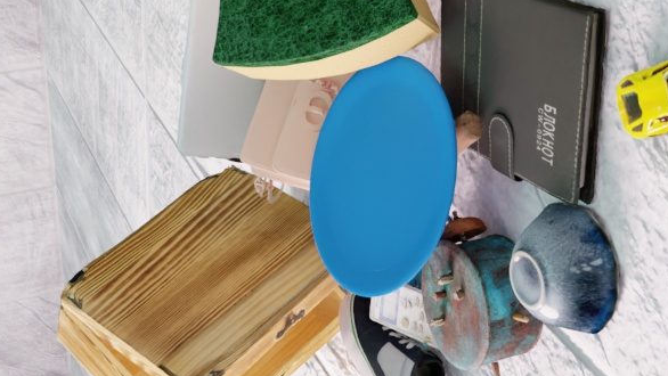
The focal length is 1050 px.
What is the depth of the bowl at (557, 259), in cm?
85.2
